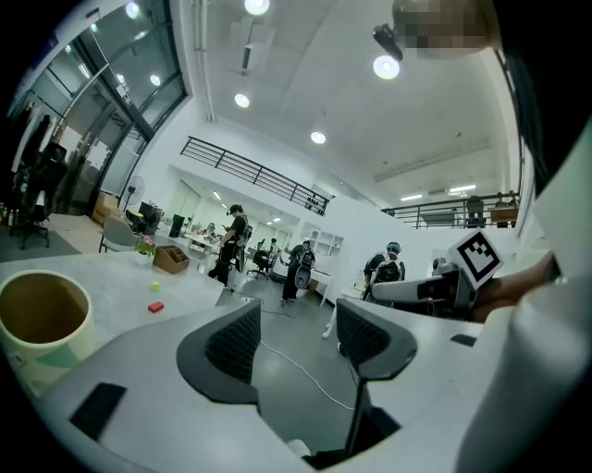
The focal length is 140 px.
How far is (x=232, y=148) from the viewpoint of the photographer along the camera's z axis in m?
4.449

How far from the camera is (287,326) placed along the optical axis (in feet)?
6.088

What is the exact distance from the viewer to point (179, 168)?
3690 millimetres

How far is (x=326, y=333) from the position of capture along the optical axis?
1831 millimetres

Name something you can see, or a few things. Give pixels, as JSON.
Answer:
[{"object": "container", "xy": [42, 321]}, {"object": "red block", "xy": [154, 306]}]

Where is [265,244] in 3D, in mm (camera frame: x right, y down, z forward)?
(-1162, 354, 4595)

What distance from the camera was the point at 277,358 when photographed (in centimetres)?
112.4

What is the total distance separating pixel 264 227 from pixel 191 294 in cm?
836.1

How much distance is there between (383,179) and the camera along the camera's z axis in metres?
5.930

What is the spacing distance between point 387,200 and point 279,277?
7425mm

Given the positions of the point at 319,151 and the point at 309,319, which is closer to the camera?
the point at 309,319

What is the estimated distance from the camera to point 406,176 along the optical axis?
5.241 m

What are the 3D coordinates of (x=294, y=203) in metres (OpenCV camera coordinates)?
(-0.227, -1.160, 5.264)

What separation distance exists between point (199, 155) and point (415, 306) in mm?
6043

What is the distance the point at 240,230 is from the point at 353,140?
5.232m

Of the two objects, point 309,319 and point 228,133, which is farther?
point 228,133

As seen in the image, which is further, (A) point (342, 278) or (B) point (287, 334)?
(A) point (342, 278)

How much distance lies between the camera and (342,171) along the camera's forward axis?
632.9 centimetres
